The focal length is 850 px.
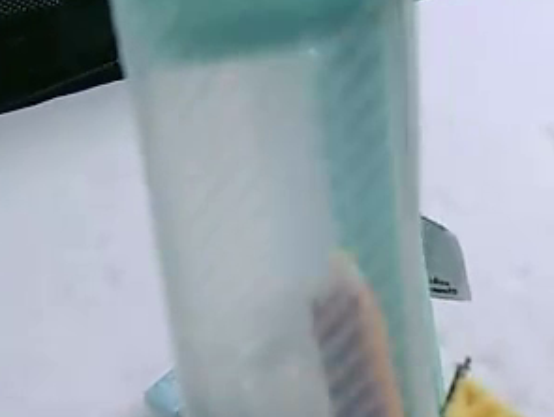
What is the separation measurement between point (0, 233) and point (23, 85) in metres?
0.276

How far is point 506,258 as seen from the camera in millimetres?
378

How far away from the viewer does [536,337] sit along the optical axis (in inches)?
13.37

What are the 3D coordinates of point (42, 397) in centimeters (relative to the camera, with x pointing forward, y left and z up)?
(32.1, 8.9, -7.1)

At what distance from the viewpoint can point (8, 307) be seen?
364 mm

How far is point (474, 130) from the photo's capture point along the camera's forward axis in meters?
0.461

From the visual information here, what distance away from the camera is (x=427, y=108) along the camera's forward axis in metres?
0.482

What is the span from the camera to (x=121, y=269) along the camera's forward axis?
0.381 metres

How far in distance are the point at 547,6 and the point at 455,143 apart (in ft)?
0.604

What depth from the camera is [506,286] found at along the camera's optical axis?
36.4 cm

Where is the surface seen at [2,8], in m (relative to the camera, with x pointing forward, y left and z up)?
(0.614, 0.194, 0.141)

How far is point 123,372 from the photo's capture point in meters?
0.330

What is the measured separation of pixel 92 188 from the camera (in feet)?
1.415

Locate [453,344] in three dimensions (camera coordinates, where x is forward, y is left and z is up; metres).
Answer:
(0.339, -0.071, -0.055)
